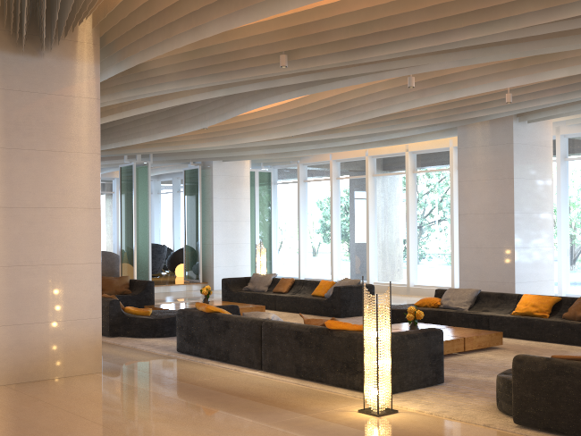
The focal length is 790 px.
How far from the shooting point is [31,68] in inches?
338

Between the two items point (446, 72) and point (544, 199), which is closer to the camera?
point (446, 72)

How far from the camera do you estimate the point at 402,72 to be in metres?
9.82

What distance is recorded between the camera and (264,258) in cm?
1811

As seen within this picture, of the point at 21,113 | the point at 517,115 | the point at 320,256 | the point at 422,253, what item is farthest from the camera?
the point at 320,256

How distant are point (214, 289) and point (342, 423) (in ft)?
49.8

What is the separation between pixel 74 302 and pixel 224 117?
221 inches

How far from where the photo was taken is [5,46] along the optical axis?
27.6ft

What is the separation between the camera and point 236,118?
16273mm

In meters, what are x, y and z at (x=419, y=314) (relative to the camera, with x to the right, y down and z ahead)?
(1.69, 1.26, 10.35)

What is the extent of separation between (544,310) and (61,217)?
22.6ft

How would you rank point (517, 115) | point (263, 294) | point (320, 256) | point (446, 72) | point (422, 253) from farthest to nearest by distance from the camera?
point (320, 256) → point (422, 253) → point (263, 294) → point (517, 115) → point (446, 72)

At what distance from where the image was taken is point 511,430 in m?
6.22

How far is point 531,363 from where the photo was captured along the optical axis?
244 inches

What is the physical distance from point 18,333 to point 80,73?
2.95m

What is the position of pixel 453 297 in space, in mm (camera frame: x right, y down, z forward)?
(2612, 1282, 12687)

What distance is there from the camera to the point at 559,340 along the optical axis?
10801 millimetres

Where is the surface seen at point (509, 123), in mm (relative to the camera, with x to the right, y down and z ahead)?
(3913, -1688, 14202)

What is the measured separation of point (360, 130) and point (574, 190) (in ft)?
14.9

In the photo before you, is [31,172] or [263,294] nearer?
[31,172]

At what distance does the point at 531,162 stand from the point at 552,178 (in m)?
0.74

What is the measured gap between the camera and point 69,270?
8.81 m

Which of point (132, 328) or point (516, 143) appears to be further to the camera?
point (516, 143)
